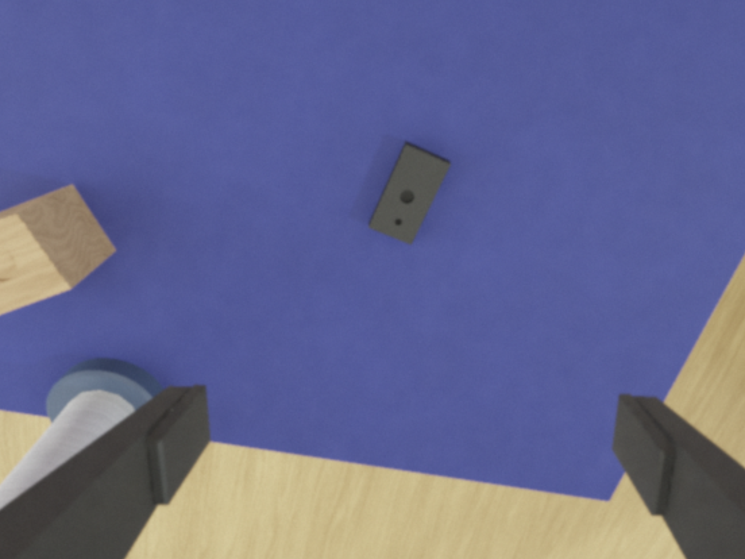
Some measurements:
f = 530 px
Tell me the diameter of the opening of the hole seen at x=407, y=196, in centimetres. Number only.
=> 1.0
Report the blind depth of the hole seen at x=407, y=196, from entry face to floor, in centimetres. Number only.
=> 0.6
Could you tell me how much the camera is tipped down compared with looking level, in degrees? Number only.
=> 63
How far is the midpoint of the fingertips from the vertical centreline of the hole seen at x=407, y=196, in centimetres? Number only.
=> 5.0
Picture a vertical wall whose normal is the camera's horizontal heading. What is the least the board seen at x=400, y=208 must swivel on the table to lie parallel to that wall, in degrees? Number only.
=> 67
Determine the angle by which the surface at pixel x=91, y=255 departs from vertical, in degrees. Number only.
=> 0
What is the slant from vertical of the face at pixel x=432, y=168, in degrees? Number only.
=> 90
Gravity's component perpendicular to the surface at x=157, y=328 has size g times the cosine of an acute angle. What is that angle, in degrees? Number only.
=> 0
